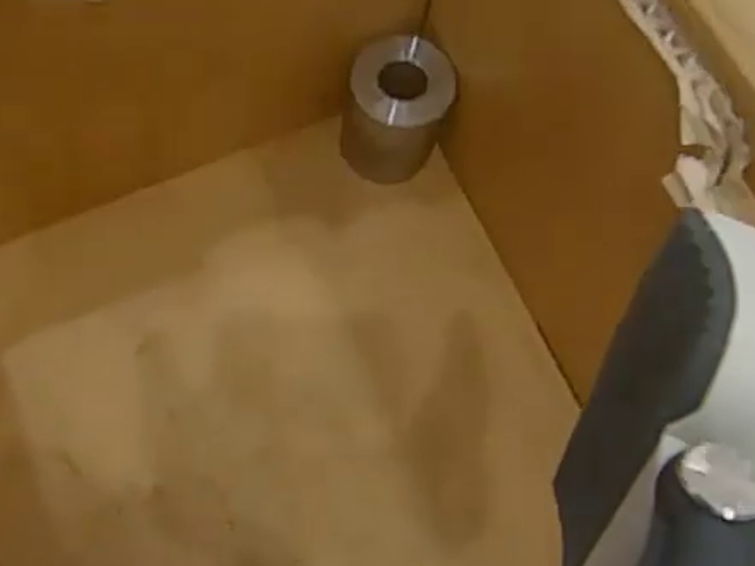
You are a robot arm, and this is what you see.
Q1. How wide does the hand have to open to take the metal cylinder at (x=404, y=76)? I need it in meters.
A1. ~0.036 m

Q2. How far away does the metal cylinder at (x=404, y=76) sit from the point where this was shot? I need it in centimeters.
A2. ~30.9 cm

